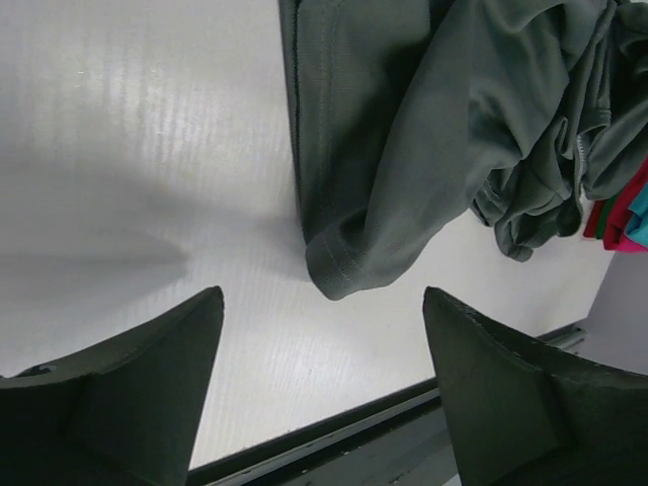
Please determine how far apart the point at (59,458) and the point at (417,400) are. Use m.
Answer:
about 0.318 m
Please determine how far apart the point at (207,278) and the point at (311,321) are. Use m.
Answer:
about 0.070 m
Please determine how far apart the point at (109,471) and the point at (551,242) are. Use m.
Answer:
about 0.466 m
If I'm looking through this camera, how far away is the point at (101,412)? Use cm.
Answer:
about 6.9 cm
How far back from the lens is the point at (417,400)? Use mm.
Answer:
about 339 mm
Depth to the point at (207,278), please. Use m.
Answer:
about 0.160 m
